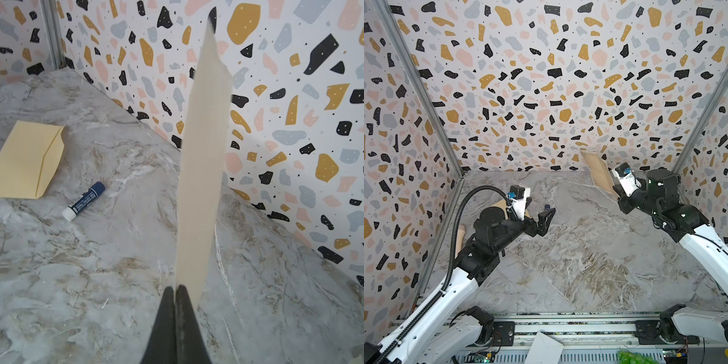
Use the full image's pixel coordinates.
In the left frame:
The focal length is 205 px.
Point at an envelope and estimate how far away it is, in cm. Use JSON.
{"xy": [23, 160], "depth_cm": 47.6}
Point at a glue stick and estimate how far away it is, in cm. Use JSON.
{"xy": [84, 202], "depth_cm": 43.1}
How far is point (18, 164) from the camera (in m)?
0.47
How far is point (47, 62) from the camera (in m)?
0.73
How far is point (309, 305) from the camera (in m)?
0.45
